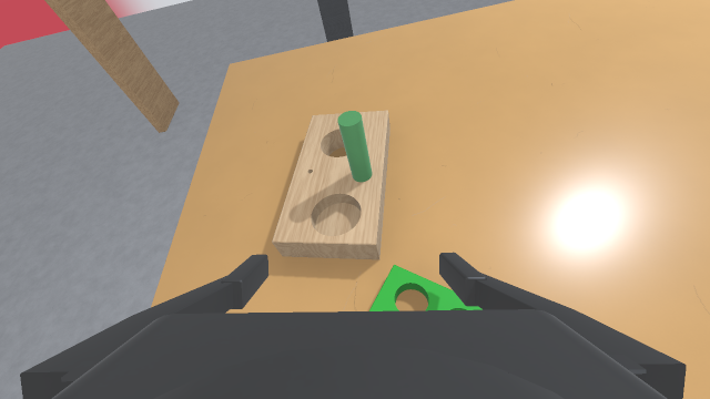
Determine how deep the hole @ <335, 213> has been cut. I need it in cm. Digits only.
1.1
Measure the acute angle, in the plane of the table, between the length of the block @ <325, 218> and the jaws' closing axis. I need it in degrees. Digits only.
82
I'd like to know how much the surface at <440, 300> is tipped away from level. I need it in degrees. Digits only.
0
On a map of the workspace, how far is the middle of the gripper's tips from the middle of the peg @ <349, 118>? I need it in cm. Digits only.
7.7
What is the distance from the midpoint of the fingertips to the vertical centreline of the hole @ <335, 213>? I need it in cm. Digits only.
4.7
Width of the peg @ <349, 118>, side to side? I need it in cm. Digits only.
1.5
